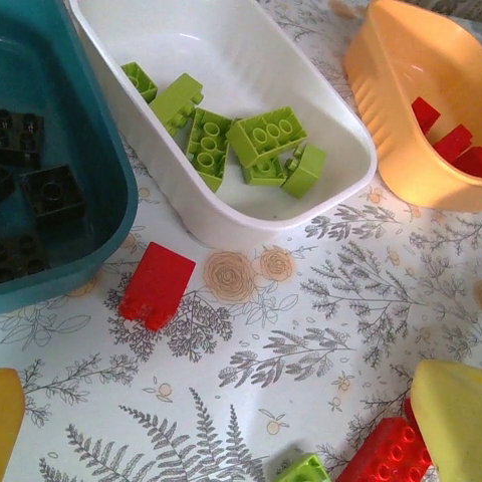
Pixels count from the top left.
Which way must the camera pan, left or right, for the red lego near (158, 285) to leave the frame without ever passing the middle? right
Looking from the camera, where would a wedge on the red lego near (158, 285) stop it from drifting sideways into the green lego near (258, 138), left or right? right
